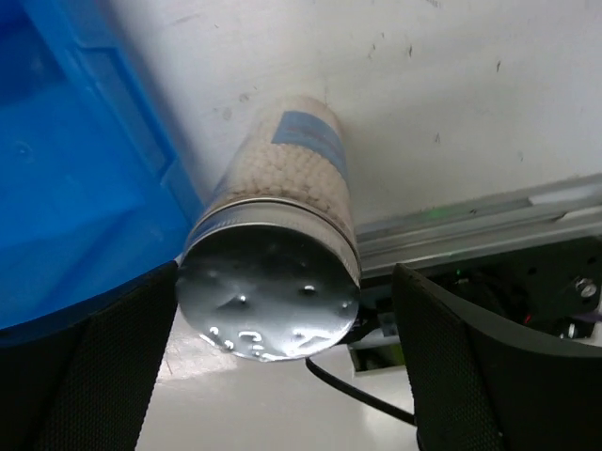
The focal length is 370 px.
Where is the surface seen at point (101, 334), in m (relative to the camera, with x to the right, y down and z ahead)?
(-0.051, 0.026, 0.093)

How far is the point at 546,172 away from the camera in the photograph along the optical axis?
24.0 cm

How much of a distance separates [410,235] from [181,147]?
0.173 metres

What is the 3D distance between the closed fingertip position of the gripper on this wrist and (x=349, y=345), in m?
0.210

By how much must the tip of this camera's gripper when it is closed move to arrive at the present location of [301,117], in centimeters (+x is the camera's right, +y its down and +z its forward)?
(0.6, -7.4, 3.9)

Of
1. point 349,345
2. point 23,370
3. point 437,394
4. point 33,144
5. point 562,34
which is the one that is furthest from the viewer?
point 349,345

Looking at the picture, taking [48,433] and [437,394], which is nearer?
[48,433]

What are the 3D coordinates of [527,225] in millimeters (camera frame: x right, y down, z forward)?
(162, -4, 263)

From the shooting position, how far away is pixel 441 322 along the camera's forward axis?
0.099 m

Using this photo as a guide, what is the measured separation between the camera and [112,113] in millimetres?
180

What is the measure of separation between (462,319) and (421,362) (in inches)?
1.29

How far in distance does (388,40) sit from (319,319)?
0.167 meters

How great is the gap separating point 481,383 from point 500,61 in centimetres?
19.7

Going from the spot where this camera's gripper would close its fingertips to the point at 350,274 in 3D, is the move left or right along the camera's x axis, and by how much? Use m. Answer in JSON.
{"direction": "right", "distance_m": 0.020}

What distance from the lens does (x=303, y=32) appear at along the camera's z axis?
204mm

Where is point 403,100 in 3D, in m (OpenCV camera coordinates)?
(0.062, -0.079, 0.221)

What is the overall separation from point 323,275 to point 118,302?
5.8 cm

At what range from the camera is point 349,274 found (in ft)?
0.346

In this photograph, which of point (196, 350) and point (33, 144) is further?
point (196, 350)

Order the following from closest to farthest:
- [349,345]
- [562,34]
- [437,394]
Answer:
[437,394] → [562,34] → [349,345]

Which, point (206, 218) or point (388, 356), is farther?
point (388, 356)

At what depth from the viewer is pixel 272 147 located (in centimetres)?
15.2

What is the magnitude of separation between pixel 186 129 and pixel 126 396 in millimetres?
175

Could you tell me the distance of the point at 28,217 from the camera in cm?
27.9

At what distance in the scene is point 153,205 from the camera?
8.08 inches

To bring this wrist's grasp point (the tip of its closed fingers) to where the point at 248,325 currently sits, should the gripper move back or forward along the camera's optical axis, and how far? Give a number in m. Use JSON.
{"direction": "back", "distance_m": 0.033}

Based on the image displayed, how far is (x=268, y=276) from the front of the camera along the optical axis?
0.107 m
